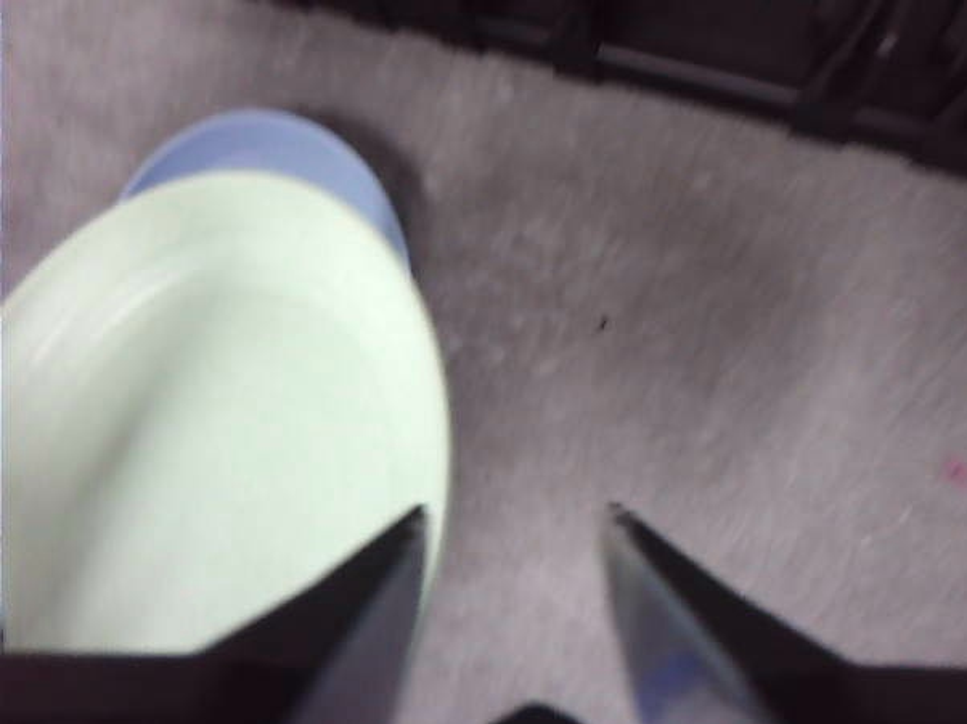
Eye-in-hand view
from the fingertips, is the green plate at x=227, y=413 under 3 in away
no
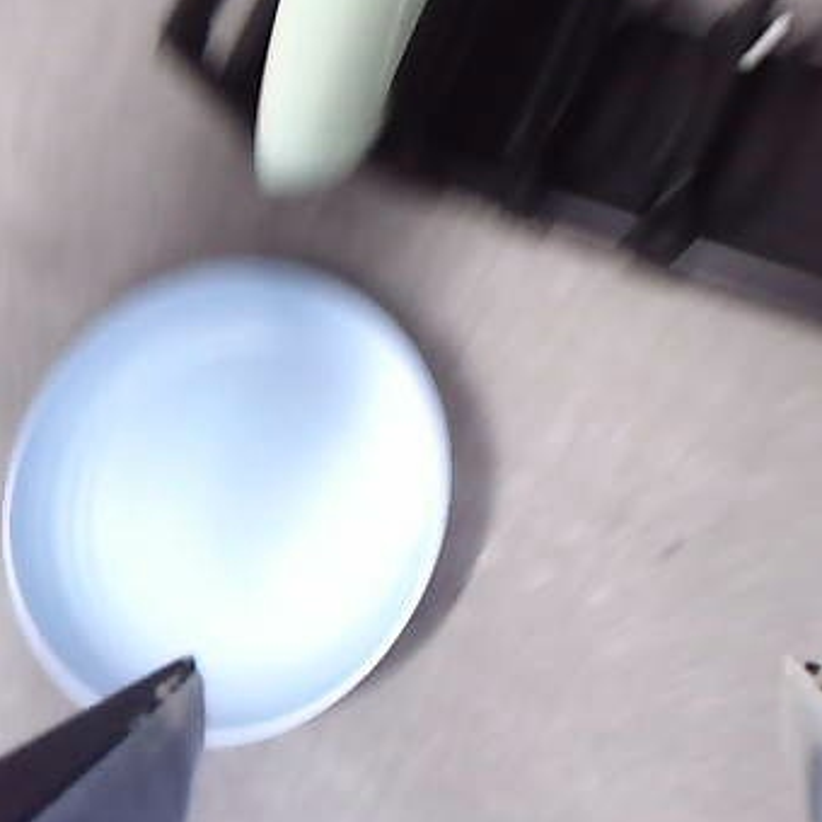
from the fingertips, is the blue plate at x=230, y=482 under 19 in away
yes
